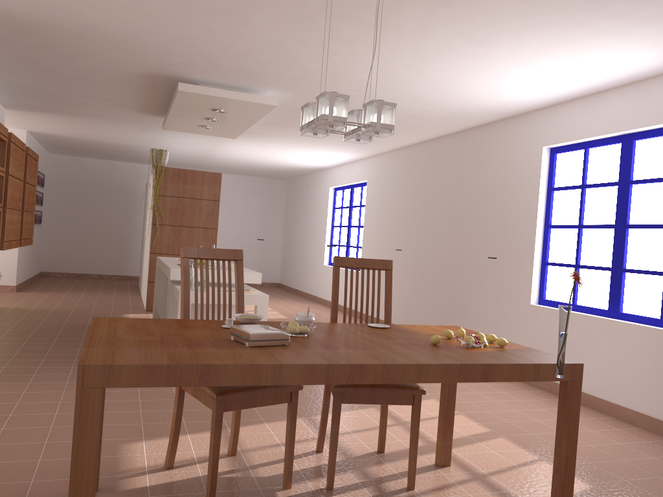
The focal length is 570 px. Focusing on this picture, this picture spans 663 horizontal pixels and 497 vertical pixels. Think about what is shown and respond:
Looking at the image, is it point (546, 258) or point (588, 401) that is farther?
point (546, 258)

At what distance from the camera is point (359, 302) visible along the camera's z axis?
889 centimetres

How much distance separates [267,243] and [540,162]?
8741mm

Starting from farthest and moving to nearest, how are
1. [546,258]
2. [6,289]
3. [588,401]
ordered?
[6,289]
[546,258]
[588,401]

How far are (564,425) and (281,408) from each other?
6.87 ft

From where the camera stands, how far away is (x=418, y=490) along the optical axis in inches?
106

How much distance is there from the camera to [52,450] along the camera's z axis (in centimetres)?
285

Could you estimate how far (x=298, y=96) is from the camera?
5483 millimetres

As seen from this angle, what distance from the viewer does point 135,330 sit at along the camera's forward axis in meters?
2.20

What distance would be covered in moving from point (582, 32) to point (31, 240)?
273 inches

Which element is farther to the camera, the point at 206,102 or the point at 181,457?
the point at 206,102

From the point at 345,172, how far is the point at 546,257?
16.9ft

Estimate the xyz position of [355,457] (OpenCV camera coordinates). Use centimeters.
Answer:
(13, 111, 306)

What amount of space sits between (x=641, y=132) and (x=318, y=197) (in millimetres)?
7309

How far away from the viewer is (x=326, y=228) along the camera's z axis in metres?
10.6

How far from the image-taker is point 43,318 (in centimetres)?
669

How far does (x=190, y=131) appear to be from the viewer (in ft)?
23.1

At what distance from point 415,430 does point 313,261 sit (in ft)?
27.9

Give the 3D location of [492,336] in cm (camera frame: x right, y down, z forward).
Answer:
(72, 39, 255)

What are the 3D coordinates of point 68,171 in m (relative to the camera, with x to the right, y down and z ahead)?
(-5.40, -1.57, 11.77)

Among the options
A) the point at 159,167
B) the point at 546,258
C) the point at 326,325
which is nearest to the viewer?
the point at 326,325

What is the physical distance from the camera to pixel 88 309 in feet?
25.0
